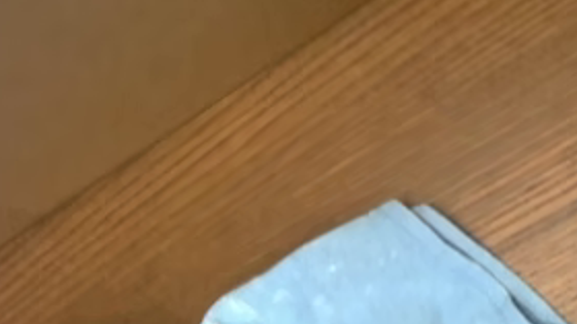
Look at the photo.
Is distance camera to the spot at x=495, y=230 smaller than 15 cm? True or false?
false
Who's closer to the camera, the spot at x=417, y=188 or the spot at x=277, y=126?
the spot at x=417, y=188
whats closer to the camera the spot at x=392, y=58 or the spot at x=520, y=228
the spot at x=520, y=228
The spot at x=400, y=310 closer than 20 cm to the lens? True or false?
false
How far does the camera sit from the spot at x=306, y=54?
42.1 cm
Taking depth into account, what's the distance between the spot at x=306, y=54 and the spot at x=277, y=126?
4.8 cm
